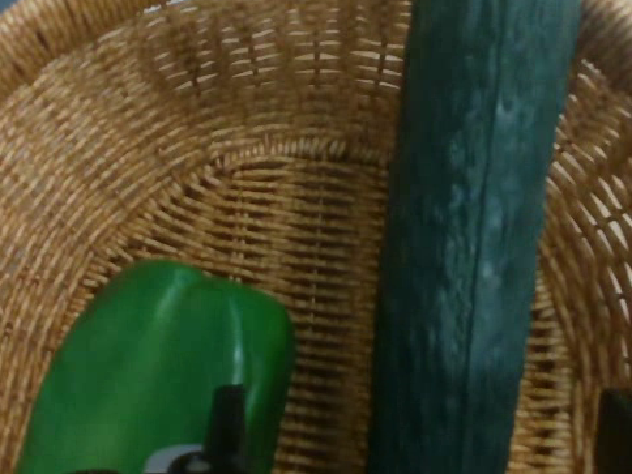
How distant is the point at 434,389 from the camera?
0.188m

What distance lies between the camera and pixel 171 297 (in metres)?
0.215

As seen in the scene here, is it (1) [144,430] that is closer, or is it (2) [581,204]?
(1) [144,430]

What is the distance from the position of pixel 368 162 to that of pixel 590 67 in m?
0.084

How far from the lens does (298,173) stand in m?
0.285

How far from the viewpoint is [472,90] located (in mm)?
190

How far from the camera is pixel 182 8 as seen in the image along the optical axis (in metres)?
0.258

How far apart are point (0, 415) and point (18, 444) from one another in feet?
0.039

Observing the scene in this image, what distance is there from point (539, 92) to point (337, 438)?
125 millimetres

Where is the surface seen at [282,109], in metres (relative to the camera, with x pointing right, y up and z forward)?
(-0.012, 0.046, 0.286)

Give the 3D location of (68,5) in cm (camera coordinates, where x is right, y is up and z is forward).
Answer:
(-7.6, 7.1, 24.5)

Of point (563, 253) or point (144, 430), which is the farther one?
point (563, 253)

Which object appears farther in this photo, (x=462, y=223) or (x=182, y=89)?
(x=182, y=89)

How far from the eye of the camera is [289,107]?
0.286 metres

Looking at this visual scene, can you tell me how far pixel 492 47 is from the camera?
0.189 metres

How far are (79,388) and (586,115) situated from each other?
0.162 metres

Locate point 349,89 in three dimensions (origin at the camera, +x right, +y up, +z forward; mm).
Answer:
(12, 52, 279)

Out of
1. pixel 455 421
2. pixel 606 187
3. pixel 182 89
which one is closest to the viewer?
pixel 455 421

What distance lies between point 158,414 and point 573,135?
0.145m

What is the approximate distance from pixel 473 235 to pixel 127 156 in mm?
144

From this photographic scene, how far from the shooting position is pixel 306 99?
0.931 ft

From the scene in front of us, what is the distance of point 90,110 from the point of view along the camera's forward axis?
0.887ft

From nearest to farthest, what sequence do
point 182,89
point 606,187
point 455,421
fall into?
point 455,421
point 606,187
point 182,89
